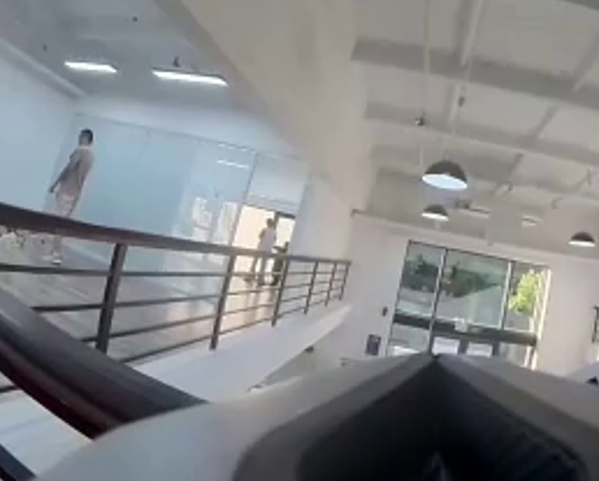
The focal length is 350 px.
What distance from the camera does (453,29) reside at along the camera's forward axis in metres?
2.94

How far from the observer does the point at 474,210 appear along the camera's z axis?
19.105 ft

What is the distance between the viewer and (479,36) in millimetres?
2861

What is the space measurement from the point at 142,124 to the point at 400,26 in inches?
178.10

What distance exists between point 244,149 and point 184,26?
3452 millimetres

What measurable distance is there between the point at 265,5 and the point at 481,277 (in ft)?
19.91

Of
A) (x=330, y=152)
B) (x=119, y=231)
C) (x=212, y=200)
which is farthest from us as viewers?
(x=212, y=200)

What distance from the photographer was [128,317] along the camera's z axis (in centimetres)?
218.6

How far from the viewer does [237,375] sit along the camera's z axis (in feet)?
10.17

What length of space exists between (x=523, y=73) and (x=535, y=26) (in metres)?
0.75

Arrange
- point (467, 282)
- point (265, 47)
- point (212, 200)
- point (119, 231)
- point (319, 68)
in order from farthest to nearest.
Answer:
point (467, 282) → point (212, 200) → point (319, 68) → point (265, 47) → point (119, 231)

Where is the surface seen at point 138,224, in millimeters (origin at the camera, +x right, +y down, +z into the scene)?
(-2464, -204, 5612)

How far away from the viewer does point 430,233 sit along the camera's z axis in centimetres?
654.7

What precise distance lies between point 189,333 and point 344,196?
373.3 cm

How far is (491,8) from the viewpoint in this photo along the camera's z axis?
2.44 meters

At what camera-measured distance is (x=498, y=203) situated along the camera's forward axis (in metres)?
5.90

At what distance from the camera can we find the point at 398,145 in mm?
5919

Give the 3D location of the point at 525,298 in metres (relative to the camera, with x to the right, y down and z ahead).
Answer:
(4.304, 1.297, 5.934)

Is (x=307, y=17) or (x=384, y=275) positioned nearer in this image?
(x=307, y=17)

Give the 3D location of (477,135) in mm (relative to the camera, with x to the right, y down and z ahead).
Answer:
(2483, -1506, 4445)

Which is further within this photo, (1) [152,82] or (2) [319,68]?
(1) [152,82]

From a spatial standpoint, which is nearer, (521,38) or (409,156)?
(521,38)

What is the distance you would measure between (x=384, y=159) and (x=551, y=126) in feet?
10.91
